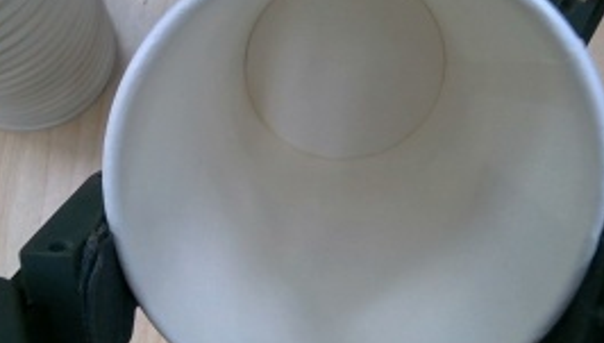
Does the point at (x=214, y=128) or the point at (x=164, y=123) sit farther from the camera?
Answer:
The point at (x=214, y=128) is farther.
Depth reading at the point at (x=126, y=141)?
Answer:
The depth is 2.8 inches.
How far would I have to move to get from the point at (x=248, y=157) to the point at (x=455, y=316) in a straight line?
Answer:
Looks like 2.3 inches.
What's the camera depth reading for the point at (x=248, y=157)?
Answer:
About 4.7 inches.
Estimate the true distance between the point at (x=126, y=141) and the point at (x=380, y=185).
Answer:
The distance is about 2.8 inches.
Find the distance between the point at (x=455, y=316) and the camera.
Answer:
3.4 inches.
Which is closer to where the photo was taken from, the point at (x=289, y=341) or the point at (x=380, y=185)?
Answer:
It's the point at (x=289, y=341).
